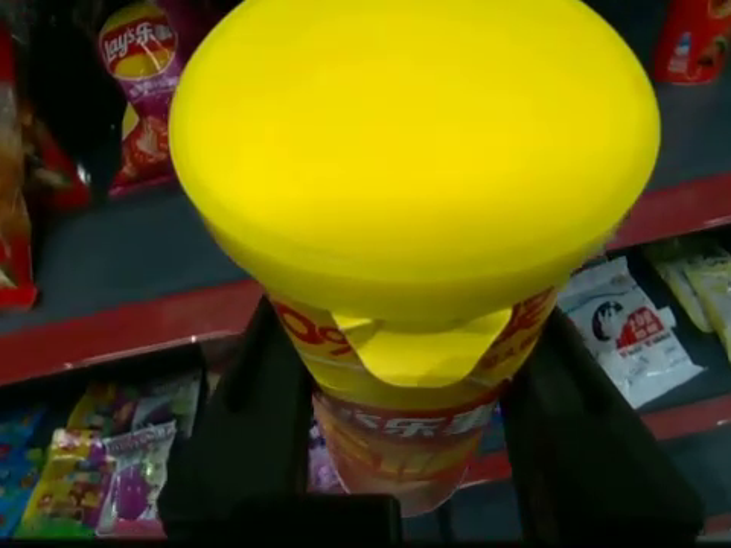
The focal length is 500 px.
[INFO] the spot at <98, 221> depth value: 18.7 in
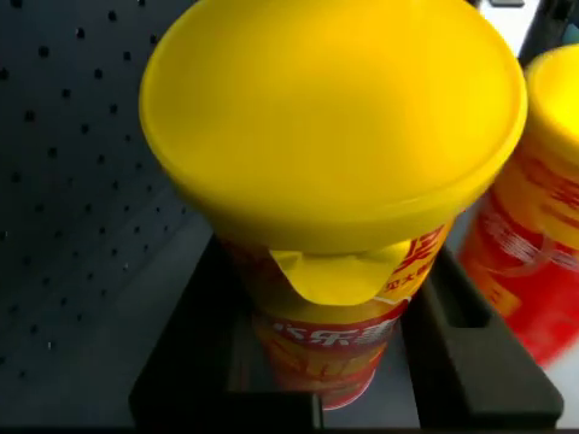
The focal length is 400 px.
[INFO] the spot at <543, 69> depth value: 4.7 in
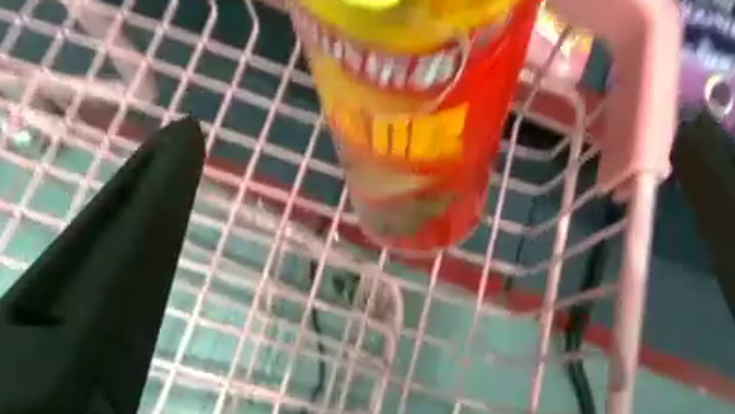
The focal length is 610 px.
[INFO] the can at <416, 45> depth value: 5.1 in
